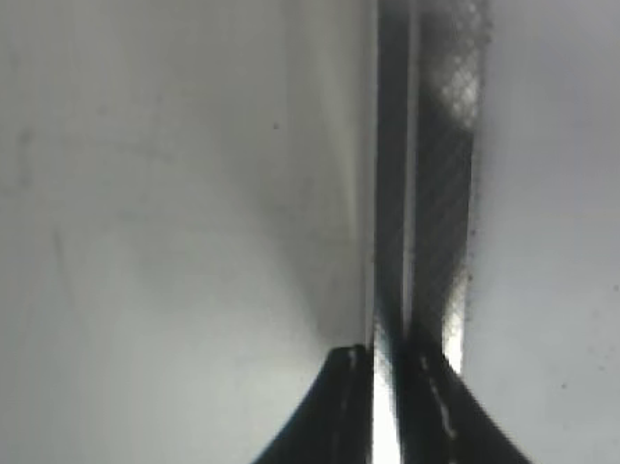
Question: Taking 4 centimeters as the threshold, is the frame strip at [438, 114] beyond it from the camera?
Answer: Yes.

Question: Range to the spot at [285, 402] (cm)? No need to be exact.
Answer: 13

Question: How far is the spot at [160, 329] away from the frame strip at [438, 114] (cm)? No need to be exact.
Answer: 6

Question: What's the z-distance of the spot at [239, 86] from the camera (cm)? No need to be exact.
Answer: 11

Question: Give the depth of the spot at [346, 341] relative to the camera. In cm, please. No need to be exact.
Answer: 13

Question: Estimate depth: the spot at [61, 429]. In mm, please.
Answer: 136

